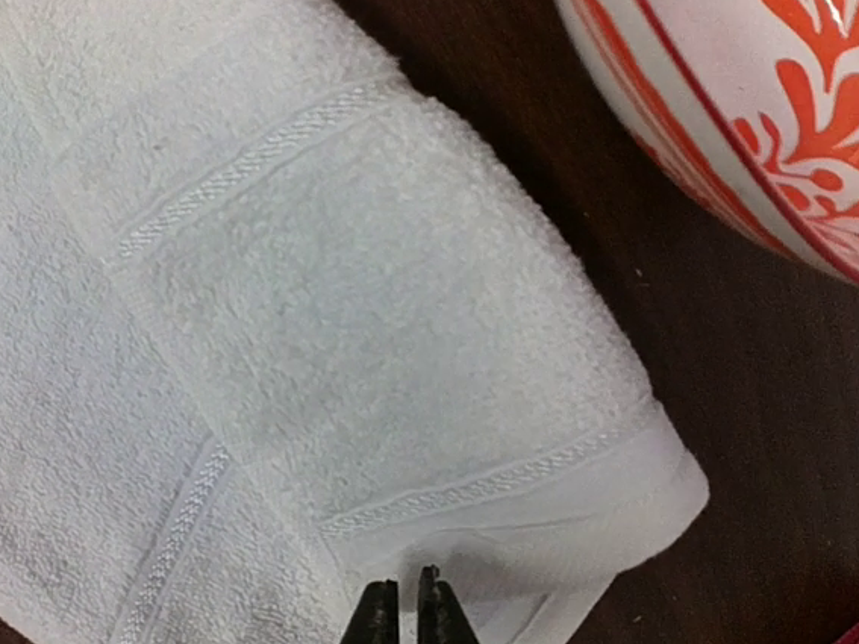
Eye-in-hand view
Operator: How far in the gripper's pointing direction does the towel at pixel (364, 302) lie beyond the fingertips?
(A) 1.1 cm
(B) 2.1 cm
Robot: B
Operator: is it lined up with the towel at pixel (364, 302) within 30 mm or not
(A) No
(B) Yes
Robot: A
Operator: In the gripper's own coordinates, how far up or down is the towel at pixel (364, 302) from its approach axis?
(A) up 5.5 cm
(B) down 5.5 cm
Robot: A
